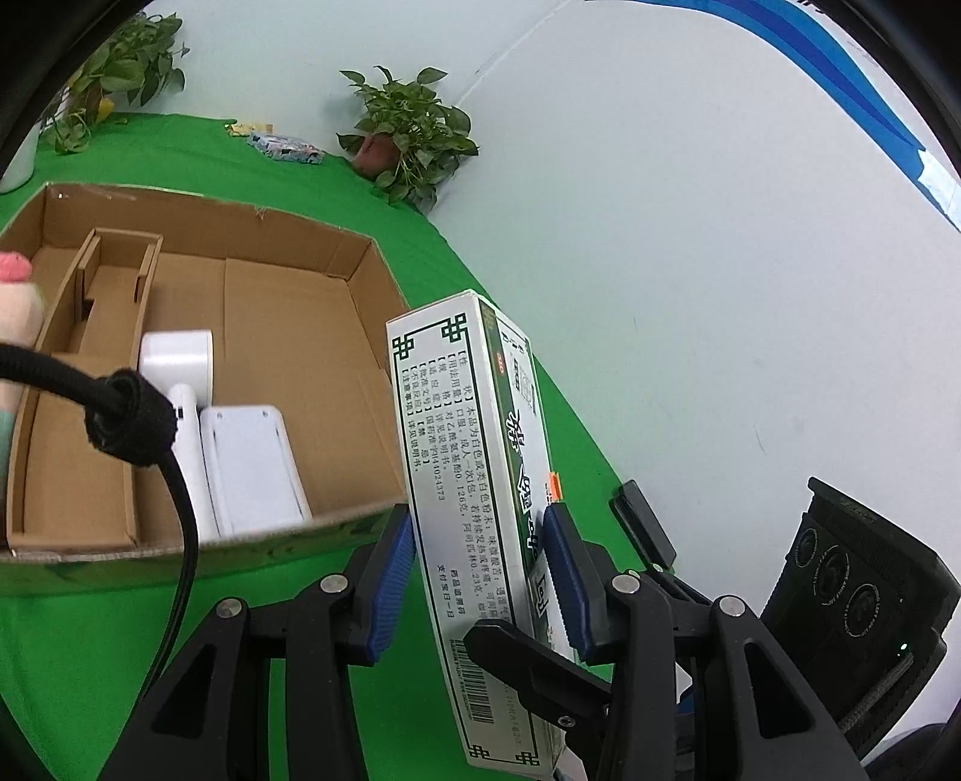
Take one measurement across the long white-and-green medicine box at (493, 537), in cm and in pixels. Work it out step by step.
Physical span ~ 4.1 cm
Opposite edges: (416, 549), (541, 530)
Span in pixels = sqrt((541 - 416)**2 + (549 - 530)**2) = 126 px
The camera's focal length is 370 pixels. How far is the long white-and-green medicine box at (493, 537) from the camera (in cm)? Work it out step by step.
Depth = focal length * physical span / span in pixels = 370 * 4.1 / 126 = 12.0 cm
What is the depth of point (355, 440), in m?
0.310
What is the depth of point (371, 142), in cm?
79.2
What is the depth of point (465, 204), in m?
0.852
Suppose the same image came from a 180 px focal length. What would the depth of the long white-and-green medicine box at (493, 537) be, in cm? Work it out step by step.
Depth = focal length * physical span / span in pixels = 180 * 4.1 / 126 = 5.9 cm
